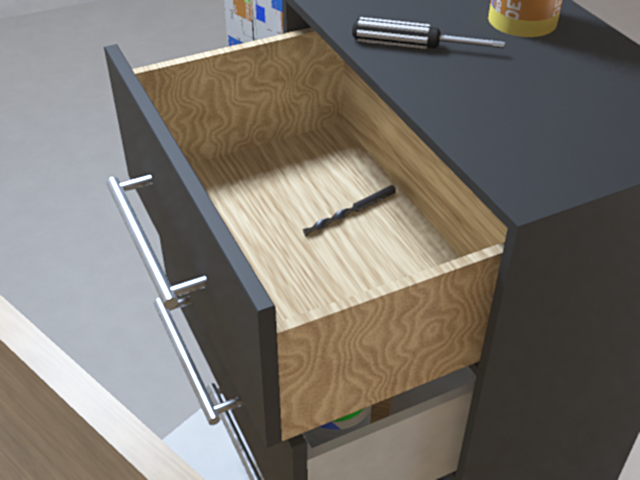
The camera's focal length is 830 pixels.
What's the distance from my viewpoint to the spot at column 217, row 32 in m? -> 3.34 m
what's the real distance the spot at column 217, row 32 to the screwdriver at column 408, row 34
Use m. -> 2.78 m
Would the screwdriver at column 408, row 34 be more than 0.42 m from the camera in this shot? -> yes
